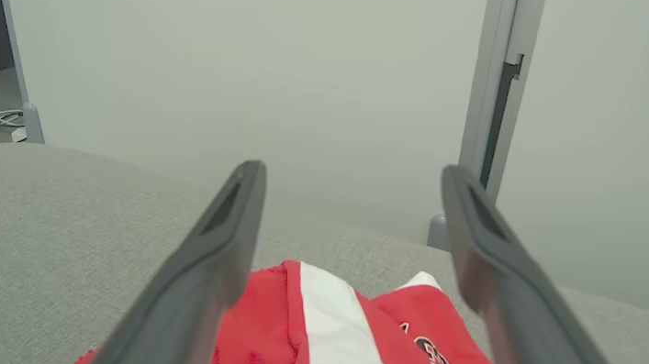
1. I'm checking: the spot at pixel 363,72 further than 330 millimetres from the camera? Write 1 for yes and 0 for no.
1
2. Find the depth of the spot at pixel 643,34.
475 millimetres
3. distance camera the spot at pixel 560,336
64 millimetres
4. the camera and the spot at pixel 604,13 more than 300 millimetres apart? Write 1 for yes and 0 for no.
1
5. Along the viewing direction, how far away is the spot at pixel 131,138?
940 millimetres
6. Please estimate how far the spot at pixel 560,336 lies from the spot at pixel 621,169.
595 millimetres
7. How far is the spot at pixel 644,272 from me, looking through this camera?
584 millimetres
